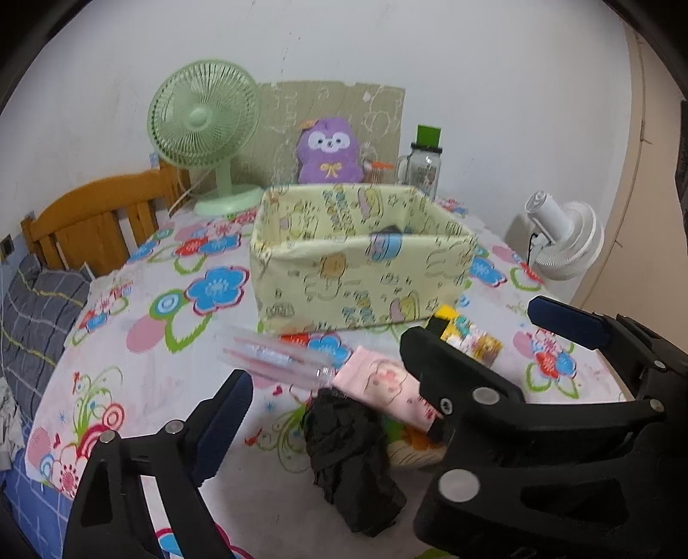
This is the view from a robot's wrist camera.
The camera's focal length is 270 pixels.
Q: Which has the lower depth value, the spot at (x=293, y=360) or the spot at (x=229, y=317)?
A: The spot at (x=293, y=360)
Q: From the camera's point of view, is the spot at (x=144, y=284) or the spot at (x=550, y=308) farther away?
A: The spot at (x=144, y=284)
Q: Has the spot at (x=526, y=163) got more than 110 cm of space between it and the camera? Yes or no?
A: No
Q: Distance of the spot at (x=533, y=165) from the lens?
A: 62.6 cm
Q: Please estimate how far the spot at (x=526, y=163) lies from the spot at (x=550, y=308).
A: 81.3 cm
